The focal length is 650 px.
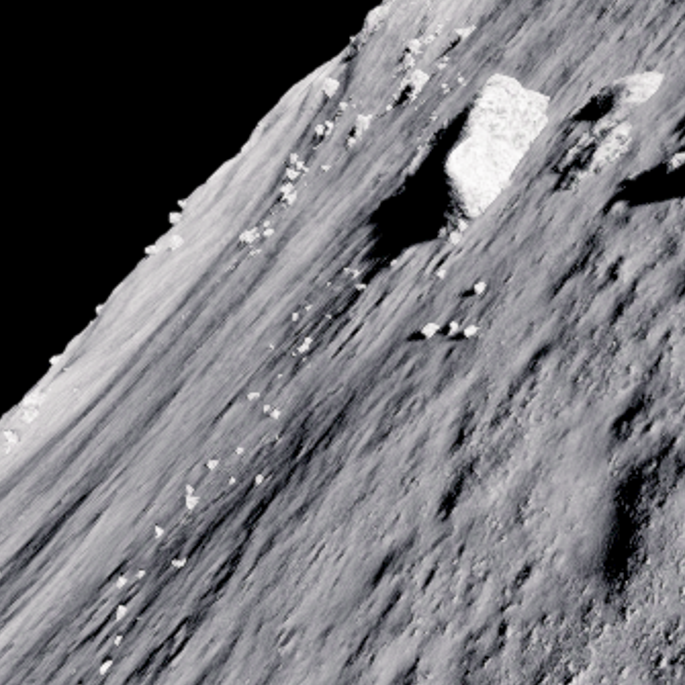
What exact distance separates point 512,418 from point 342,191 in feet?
121

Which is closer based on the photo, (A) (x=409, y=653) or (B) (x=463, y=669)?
(B) (x=463, y=669)

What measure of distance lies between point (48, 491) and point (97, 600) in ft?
97.5

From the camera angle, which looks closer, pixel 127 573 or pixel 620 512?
pixel 620 512

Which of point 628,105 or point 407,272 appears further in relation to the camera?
point 407,272

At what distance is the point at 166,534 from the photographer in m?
19.3

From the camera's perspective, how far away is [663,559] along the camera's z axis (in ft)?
21.1

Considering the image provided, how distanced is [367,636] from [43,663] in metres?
14.0

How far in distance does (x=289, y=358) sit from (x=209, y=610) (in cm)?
1043

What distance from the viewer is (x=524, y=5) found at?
40.2 metres

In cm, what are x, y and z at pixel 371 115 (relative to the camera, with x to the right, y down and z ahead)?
(298, -2383, 6515)

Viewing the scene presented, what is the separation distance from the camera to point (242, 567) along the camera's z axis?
1378cm

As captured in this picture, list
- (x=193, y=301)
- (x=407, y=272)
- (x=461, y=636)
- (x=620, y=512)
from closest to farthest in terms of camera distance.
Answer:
1. (x=620, y=512)
2. (x=461, y=636)
3. (x=407, y=272)
4. (x=193, y=301)

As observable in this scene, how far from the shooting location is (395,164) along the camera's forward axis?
36581 millimetres

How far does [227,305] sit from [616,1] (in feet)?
104

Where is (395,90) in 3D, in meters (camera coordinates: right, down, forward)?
(5.47, -26.04, 63.93)

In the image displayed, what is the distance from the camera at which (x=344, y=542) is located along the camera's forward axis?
11283mm

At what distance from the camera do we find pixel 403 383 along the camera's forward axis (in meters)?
13.8

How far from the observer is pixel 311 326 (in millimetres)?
23856

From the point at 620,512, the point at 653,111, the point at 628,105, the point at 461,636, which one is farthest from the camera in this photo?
the point at 628,105

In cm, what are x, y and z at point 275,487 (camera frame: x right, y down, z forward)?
(-150, 311, 1541)

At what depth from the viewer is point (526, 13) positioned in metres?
37.3

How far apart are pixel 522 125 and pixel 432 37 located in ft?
179
